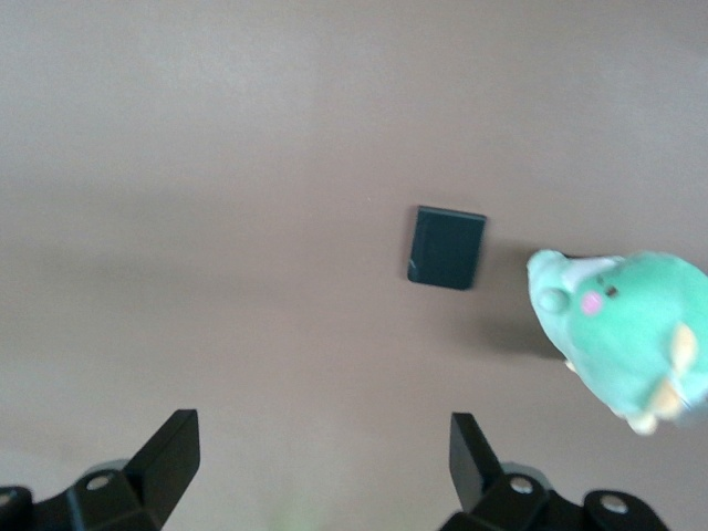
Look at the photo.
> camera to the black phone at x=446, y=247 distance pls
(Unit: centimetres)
46.5
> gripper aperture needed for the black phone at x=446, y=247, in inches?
2.9
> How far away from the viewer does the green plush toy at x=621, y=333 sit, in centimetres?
29.6
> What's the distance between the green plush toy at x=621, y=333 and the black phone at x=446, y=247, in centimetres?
20.2
